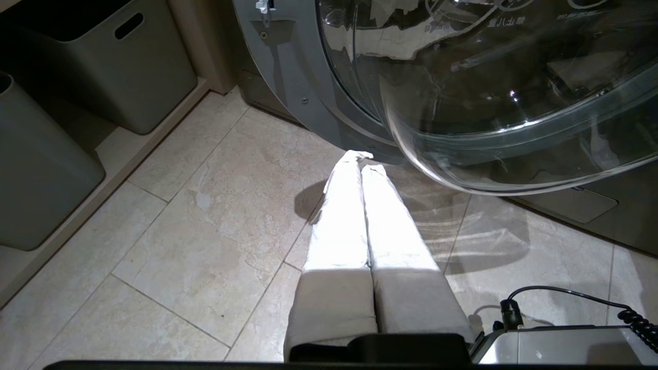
estimated depth of point (517, 240) - 0.812 metres
the floor tiles at (195, 230) depth value - 0.847 metres
point (23, 159) depth (from camera) - 0.664 metres
extra depth of point (48, 104) over point (229, 256) - 0.187 metres
point (155, 98) depth value - 0.916 metres
point (106, 217) distance to camera - 0.866 metres
sensor-to-point (234, 29) distance - 0.830 metres
direct distance the floor tiles at (195, 230)–point (23, 159) - 0.365 metres
